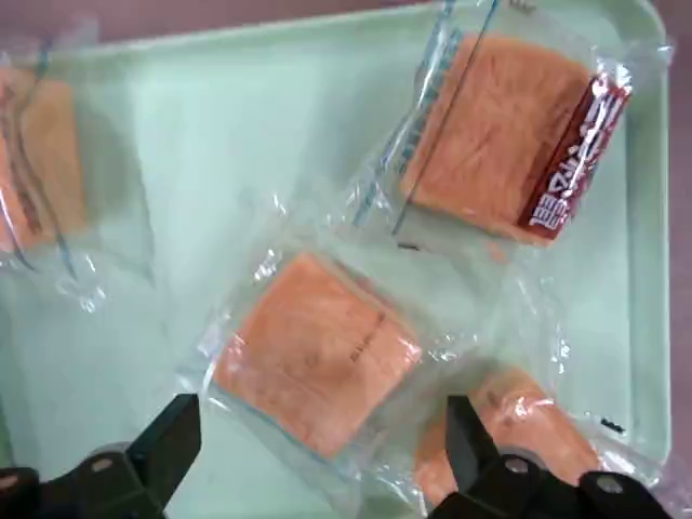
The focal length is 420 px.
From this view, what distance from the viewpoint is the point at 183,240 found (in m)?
0.223

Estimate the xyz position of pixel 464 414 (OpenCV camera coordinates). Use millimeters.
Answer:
(34, 44, 123)

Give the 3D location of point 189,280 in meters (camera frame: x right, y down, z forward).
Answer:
(-0.085, 0.008, 0.225)

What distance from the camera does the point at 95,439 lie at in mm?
237

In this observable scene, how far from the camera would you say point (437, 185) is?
0.186 metres

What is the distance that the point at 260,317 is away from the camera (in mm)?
195

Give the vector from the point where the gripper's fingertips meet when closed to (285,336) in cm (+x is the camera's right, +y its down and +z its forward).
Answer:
(-2.0, -1.8, 3.8)

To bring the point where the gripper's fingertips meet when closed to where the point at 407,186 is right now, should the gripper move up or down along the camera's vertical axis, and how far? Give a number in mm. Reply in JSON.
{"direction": "up", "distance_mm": 87}

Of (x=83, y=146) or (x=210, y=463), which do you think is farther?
(x=210, y=463)

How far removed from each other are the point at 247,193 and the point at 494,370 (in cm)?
16.3

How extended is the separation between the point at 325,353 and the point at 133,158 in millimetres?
142

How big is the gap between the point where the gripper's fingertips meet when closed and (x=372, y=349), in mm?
42

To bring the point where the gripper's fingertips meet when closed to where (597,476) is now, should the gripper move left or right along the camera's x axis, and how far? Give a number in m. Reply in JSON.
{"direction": "right", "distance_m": 0.063}

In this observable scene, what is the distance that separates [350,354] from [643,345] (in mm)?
163

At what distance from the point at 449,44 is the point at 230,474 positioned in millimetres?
259

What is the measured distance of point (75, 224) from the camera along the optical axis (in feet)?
0.728

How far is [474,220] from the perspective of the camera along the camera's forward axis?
0.188 m

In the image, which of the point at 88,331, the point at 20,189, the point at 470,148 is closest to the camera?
the point at 470,148

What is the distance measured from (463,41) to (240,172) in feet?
0.400

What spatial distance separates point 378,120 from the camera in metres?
0.213

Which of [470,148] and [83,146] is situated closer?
[470,148]

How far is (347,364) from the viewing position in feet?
0.630

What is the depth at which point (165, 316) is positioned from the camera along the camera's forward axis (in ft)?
0.747

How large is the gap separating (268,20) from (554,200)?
162 mm

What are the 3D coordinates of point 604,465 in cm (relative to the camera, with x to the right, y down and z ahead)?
(14.3, 11.1, 23.1)

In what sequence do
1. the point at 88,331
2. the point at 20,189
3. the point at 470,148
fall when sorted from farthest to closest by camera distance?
the point at 88,331 > the point at 20,189 > the point at 470,148

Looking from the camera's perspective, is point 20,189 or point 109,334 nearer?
point 20,189
